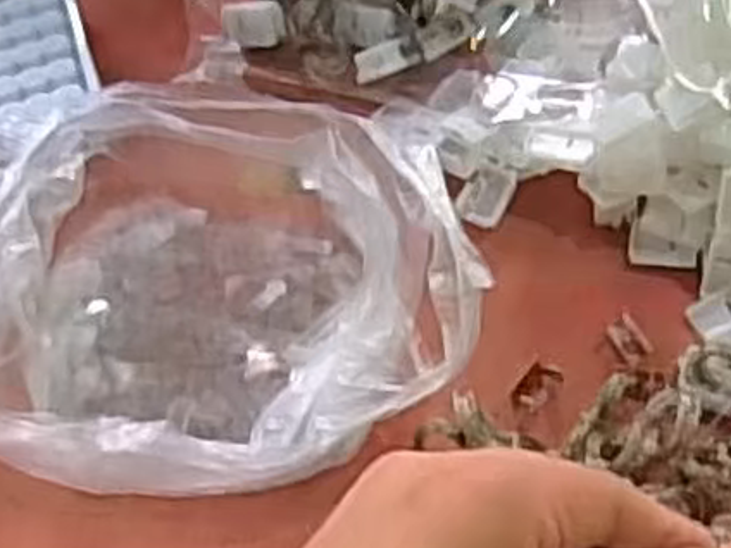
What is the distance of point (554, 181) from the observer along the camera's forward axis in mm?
509

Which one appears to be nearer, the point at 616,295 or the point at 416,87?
the point at 616,295

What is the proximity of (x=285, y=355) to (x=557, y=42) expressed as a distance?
0.601ft

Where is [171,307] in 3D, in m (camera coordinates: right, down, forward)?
(-0.076, 0.012, 0.498)

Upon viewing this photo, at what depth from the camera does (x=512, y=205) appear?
1.673ft

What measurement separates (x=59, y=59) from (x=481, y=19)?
18.3 cm

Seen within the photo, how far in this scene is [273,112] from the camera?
49.0 cm

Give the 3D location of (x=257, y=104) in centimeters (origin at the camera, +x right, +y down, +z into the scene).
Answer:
(-4.3, -6.8, 48.9)

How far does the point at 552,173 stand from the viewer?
0.509m

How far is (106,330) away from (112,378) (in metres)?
0.020

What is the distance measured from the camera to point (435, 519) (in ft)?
0.918

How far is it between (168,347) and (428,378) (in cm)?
11.5

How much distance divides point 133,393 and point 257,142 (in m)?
0.107

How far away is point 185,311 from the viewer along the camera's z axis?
1.630 ft

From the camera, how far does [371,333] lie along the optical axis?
444 mm

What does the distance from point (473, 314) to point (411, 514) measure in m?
0.156

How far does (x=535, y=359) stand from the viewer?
1.545 feet

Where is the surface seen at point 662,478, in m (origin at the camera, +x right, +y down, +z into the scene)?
(0.101, 0.069, 0.419)

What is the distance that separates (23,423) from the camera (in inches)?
17.09
